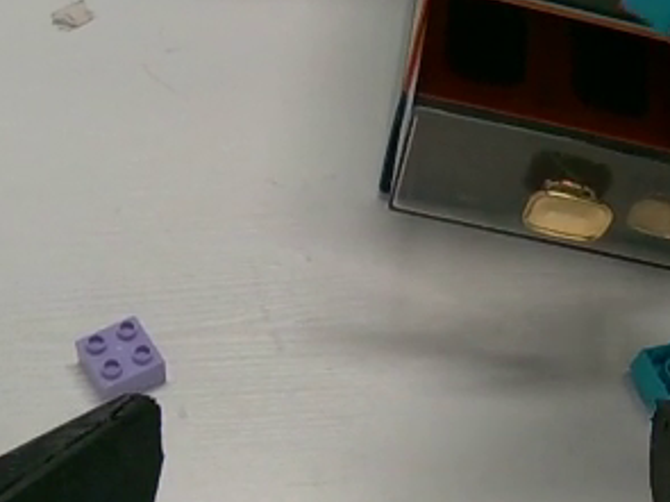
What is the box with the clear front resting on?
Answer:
It is resting on a pale, whitish surface.
Of the two, pixel 80,226 and the lavender lego at 121,357, which one is farther back? Answer in a sentence.
Answer:
As for pixel 80,226 and the lavender lego at 121,357, the farther away is pixel 80,226.
Determine the distance from the lavender lego at 121,357 to pixel 260,478. No need to be exact. Answer in a sentence.
Answer:
Going straight from the lavender lego at 121,357 to pixel 260,478 covers 0.09 metres.
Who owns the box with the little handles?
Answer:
The photo can't tell me that.
how far away is pixel 112,285 from the camera in this shot
No need to be exact. Answer in a sentence.
Answer:
The depth of pixel 112,285 is 0.49 metres.
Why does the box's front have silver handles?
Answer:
They're gold-coloured, not silver.
